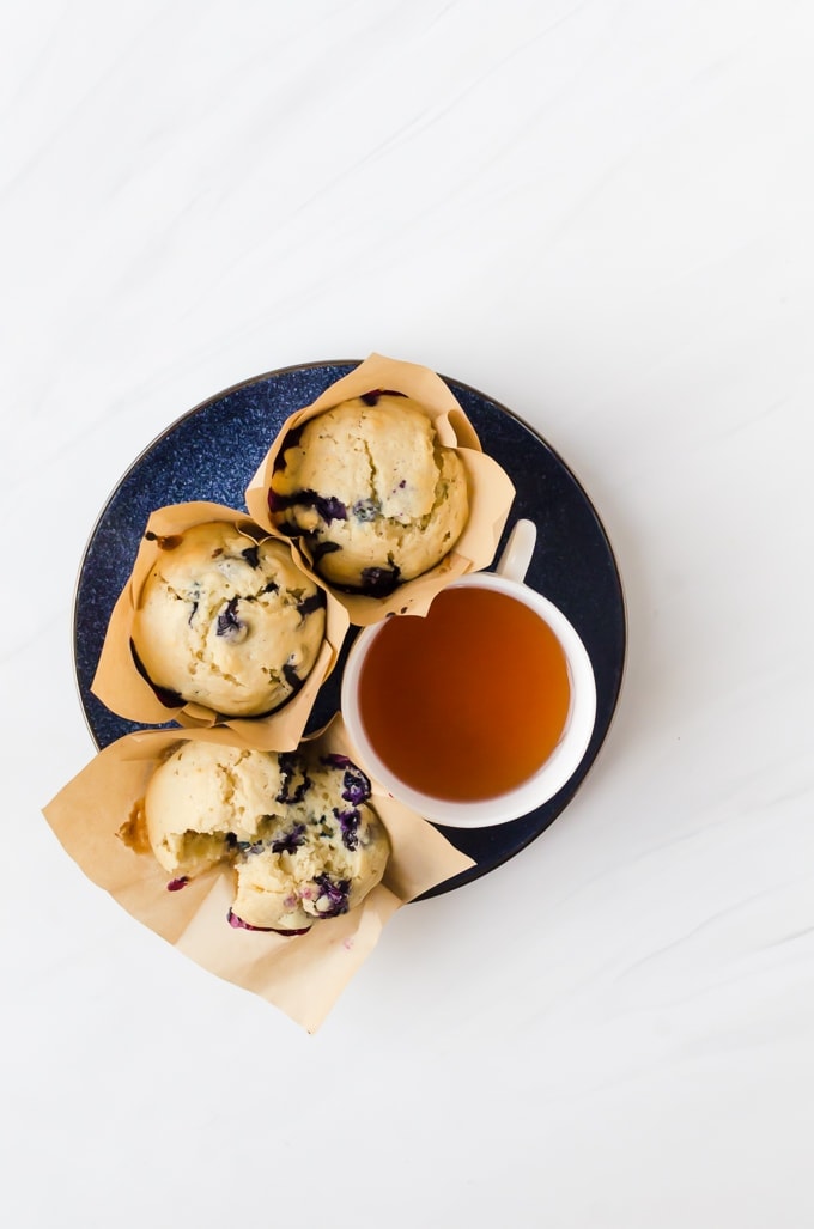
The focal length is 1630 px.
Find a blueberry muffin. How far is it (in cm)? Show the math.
Pixel: (267, 831)
Opposite edges: (146, 789), (382, 868)
Apparent size = √((382 − 146)² + (868 − 789)²) = 249 px
Actual size ≈ 8.6 cm
Depth = focal length × actual size / apparent size = 1630 × 8.6 / 249 = 56.3 cm
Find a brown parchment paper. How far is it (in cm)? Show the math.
Pixel: (213, 893)
Opposite edges: (43, 811), (378, 929)
Apparent size = √((378 − 43)² + (929 − 811)²) = 355 px
Actual size ≈ 12.5 cm
Depth = focal length × actual size / apparent size = 1630 × 12.5 / 355 = 57.4 cm
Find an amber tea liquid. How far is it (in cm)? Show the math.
Pixel: (465, 695)
Opposite edges: (392, 770), (539, 618)
Apparent size = √((539 − 392)² + (770 − 618)²) = 211 px
Actual size ≈ 7.7 cm
Depth = focal length × actual size / apparent size = 1630 × 7.7 / 211 = 59.5 cm
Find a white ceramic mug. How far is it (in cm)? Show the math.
Pixel: (568, 738)
Opposite edges: (435, 820), (535, 528)
Apparent size = √((535 − 435)² + (820 − 528)²) = 309 px
Actual size ≈ 10.8 cm
Depth = focal length × actual size / apparent size = 1630 × 10.8 / 309 = 57.0 cm
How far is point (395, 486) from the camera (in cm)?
54.4
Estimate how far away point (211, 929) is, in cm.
57.9
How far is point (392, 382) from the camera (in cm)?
55.9
